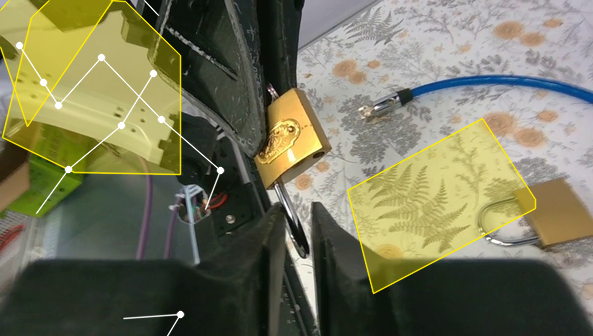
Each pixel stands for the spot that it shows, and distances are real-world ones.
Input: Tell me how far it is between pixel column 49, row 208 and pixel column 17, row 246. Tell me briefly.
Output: Straight line: 117 mm.
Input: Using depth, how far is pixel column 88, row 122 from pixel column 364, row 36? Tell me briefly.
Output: That's roughly 496 mm.
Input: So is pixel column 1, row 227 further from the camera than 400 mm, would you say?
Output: yep
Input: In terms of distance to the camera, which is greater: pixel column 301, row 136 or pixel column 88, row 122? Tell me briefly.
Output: It's pixel column 88, row 122.
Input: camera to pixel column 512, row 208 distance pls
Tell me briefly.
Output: 349 mm or so.
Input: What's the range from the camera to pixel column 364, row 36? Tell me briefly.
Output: The camera is 595 mm from pixel column 364, row 36.
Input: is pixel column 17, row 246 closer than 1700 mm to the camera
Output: yep
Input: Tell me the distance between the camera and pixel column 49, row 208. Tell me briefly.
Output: Maybe 715 mm.
